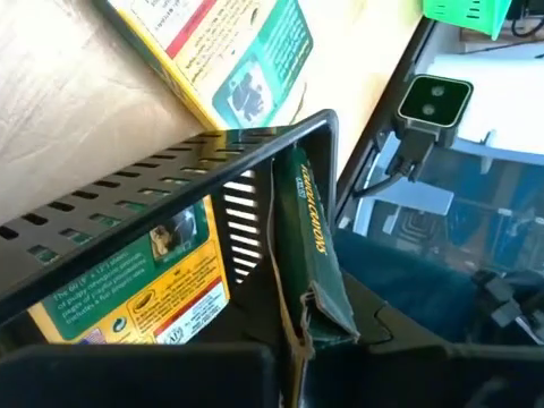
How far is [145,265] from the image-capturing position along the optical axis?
128 millimetres

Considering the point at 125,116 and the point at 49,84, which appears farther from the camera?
the point at 125,116

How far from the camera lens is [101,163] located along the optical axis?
112 mm

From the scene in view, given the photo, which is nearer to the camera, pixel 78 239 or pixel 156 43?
pixel 78 239

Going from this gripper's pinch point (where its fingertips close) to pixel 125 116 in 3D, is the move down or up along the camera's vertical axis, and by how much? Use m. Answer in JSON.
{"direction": "up", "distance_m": 0.048}

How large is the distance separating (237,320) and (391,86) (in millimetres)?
267

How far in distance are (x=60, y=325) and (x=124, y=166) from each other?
5.3 centimetres

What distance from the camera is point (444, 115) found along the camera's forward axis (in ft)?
0.860

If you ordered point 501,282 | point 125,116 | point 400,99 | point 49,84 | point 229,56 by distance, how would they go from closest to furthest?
point 49,84 < point 125,116 < point 229,56 < point 400,99 < point 501,282

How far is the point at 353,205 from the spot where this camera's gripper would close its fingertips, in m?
0.187

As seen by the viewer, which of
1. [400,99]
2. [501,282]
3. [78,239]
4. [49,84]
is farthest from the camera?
[501,282]

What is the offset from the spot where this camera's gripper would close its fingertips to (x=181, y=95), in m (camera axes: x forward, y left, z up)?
(0.014, 0.036, 0.057)

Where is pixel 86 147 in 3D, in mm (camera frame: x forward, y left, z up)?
(106, 55, 17)

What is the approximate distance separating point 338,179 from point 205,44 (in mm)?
159

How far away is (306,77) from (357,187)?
0.115 meters

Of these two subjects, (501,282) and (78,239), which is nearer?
(78,239)

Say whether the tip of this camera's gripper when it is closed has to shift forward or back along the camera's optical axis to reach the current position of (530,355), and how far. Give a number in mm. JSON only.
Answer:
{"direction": "back", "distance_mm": 73}

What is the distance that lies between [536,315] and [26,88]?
553 millimetres

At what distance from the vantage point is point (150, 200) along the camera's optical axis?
0.082 meters

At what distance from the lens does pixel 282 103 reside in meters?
0.176

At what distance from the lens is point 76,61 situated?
0.320ft

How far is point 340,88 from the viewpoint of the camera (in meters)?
0.223

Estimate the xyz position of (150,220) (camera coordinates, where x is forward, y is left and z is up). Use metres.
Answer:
(0.074, 0.025, -0.003)

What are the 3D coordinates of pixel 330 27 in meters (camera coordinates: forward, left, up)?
(0.193, -0.030, 0.092)

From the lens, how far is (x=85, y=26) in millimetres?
97

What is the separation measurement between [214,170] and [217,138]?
1.40 inches

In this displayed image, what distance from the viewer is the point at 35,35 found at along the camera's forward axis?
0.088 meters
